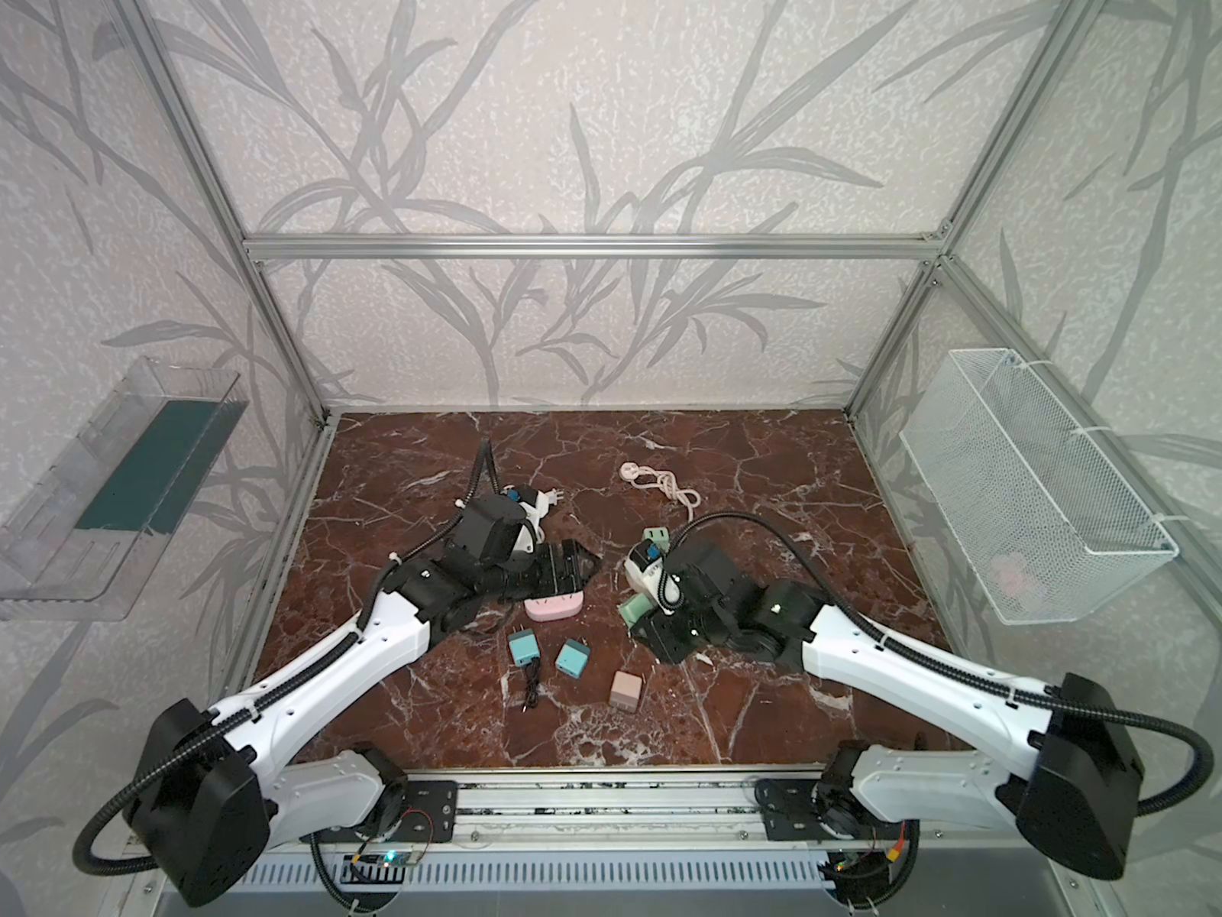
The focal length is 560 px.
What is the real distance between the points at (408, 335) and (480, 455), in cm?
60.2
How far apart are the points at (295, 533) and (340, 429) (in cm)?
25.9
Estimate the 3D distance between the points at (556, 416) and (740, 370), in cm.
41.2
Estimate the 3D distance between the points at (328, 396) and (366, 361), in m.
0.144
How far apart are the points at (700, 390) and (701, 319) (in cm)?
18.9
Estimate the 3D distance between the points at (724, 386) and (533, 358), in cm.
43.0
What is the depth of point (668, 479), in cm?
107.6
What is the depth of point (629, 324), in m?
1.124
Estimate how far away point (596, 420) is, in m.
1.230
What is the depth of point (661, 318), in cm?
111.7
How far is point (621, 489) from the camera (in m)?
1.107
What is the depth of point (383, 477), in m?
1.132
